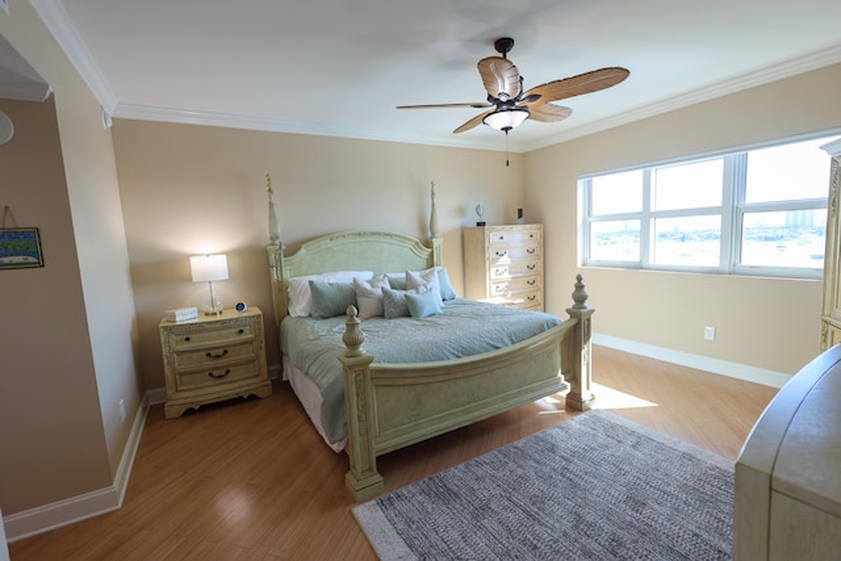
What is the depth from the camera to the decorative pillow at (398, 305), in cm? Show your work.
Opposite edges: (382, 292), (415, 292)
True size across the line of sight ~ 28.0 cm
Apparent size = 415 - 382 = 33 px
Focal length ~ 390 px
Distance from the camera = focal length * true size / apparent size = 390 * 28.0 / 33 = 330.9 cm
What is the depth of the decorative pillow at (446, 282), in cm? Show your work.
Opposite edges: (437, 266), (451, 300)
True size across the line of sight ~ 36.5 cm
Apparent size = sqrt((451 - 437)**2 + (300 - 266)**2) = 37 px
Distance from the camera = focal length * true size / apparent size = 390 * 36.5 / 37 = 384.7 cm
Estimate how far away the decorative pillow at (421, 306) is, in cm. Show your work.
Opposite edges: (407, 304), (442, 304)
True size across the line of sight ~ 28.5 cm
Apparent size = 442 - 407 = 35 px
Distance from the camera = focal length * true size / apparent size = 390 * 28.5 / 35 = 317.6 cm
